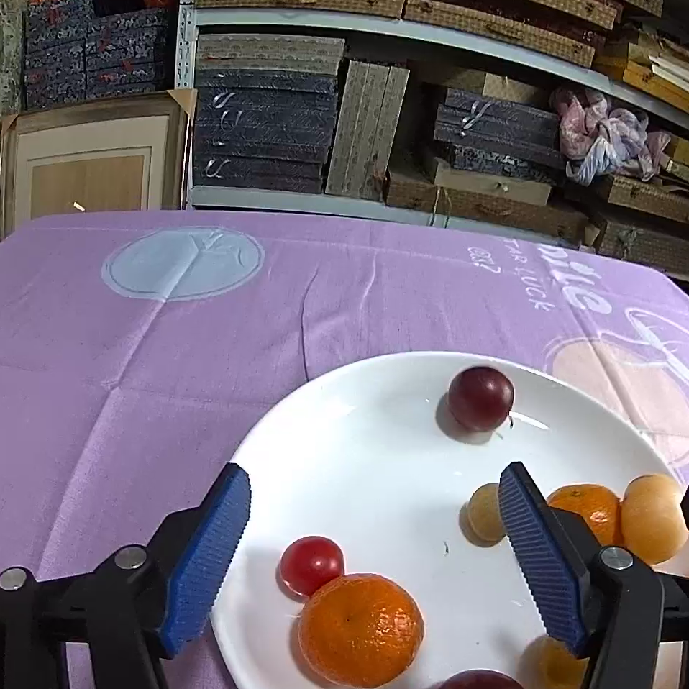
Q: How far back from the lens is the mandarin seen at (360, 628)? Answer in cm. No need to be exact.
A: 13cm
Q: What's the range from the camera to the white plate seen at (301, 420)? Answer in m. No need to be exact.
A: 0.23m
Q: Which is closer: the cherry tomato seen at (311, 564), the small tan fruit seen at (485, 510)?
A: the cherry tomato
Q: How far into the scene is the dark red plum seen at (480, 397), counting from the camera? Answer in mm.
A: 249mm
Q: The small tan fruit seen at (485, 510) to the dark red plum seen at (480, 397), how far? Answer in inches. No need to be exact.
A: 3in
